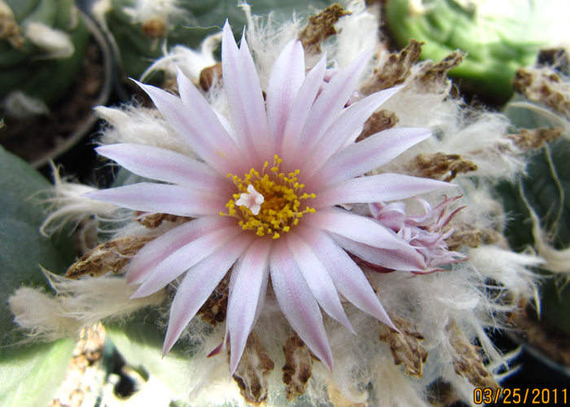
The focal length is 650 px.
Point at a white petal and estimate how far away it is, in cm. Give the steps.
Location: (162, 199)
Edge pixels: (84, 194), (224, 205)
Span in pixels = √((224 − 84)² + (205 − 194)²) = 140 px
True span ≈ 1.5 cm
Distance = focal length × true span / span in pixels = 650 × 1.5 / 140 = 7.0 cm
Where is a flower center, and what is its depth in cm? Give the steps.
Location: (268, 200)
Edge pixels: (225, 204), (314, 196)
Span in pixels = √((314 − 225)² + (204 − 196)²) = 89 px
True span ≈ 1.0 cm
Distance = focal length × true span / span in pixels = 650 × 1.0 / 89 = 7.3 cm
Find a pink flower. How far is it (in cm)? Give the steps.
Location: (269, 197)
Edge pixels: (164, 353), (370, 53)
Span in pixels = √((370 − 164)² + (353 − 53)²) = 364 px
True span ≈ 4.0 cm
Distance = focal length × true span / span in pixels = 650 × 4.0 / 364 = 7.1 cm
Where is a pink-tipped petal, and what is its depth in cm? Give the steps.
Location: (376, 190)
Edge pixels: (311, 201), (453, 185)
Span in pixels = √((453 − 311)² + (201 − 185)²) = 143 px
True span ≈ 1.5 cm
Distance = focal length × true span / span in pixels = 650 × 1.5 / 143 = 6.8 cm
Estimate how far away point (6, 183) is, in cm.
9.1
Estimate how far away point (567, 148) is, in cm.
9.9
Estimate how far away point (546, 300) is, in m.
0.110
